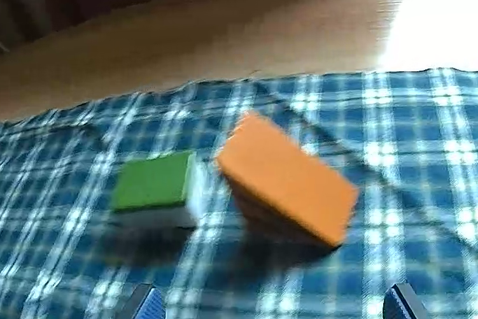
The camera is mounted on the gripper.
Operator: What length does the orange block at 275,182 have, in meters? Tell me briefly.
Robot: The overall length of the orange block at 275,182 works out to 0.059 m.
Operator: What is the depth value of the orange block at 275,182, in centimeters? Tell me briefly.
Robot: The camera sees the orange block at 275,182 at a depth of 14.6 cm.
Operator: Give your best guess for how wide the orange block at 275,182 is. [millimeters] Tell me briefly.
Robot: The orange block at 275,182 measures 35 mm across.
